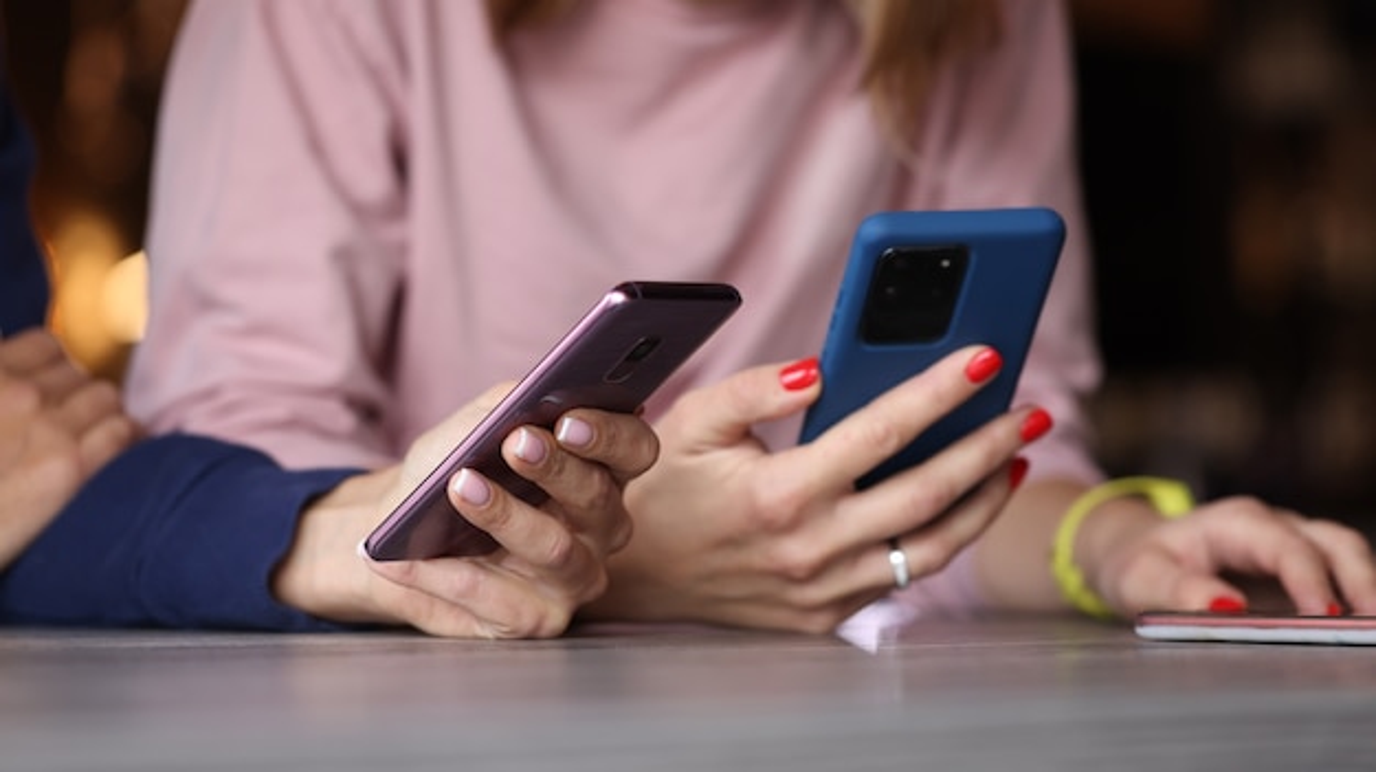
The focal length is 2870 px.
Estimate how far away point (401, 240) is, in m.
1.343
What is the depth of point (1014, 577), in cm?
131.2
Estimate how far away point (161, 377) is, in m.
1.275
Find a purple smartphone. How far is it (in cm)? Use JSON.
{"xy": [557, 388], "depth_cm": 93.4}
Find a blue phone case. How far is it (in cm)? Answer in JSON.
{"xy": [970, 304], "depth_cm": 104.2}
